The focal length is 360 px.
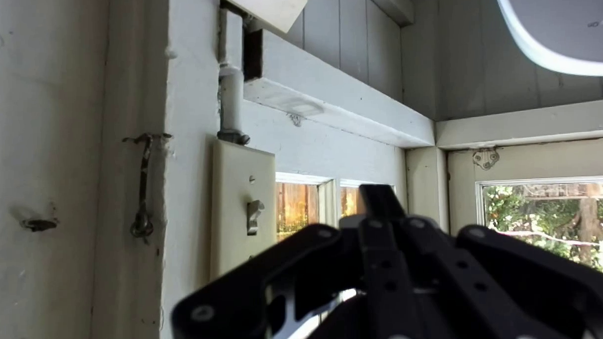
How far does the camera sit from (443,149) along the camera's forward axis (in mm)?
638

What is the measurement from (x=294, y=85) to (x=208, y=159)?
118mm

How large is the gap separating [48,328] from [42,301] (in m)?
0.018

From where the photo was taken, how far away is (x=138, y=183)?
9.29 inches

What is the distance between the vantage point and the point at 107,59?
268 mm

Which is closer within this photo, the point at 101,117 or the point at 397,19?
the point at 101,117

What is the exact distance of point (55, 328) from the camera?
0.761 feet

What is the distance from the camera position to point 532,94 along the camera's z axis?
588mm

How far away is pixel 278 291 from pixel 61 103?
22.6 centimetres

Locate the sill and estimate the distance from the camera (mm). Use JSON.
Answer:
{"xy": [344, 90], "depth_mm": 402}

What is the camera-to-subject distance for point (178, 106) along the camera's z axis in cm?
24.3

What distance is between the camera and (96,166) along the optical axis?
0.259m

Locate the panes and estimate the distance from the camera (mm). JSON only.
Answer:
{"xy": [297, 207], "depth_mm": 436}

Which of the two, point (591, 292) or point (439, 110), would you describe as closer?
point (591, 292)

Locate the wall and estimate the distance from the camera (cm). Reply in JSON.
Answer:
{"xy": [191, 102], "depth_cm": 25.2}

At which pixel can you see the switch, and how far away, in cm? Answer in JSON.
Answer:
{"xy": [243, 207], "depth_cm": 27.0}

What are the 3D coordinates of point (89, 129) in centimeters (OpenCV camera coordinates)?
(-14.8, -2.8, 25.7)

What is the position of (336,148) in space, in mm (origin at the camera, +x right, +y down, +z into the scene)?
(46, -28, 476)

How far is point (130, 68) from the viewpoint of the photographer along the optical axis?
0.826ft

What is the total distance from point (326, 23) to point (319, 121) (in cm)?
14.3

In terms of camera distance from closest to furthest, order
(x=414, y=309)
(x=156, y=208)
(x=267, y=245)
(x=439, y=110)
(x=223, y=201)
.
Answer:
1. (x=414, y=309)
2. (x=156, y=208)
3. (x=223, y=201)
4. (x=267, y=245)
5. (x=439, y=110)
